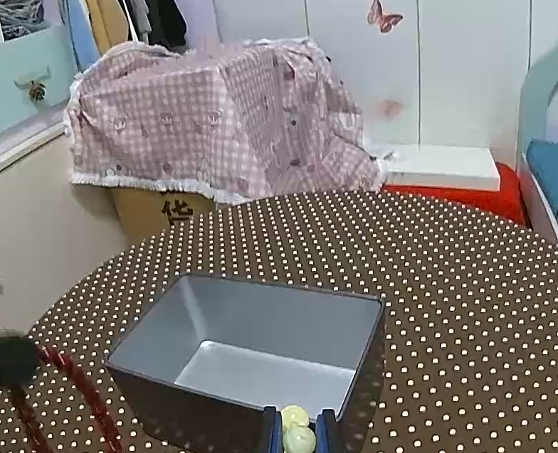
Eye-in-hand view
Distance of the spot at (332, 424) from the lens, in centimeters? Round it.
about 10 centimeters

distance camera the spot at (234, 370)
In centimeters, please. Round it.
about 30 centimeters

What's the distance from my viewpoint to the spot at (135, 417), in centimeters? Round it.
about 25 centimeters

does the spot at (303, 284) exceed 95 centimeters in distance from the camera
no

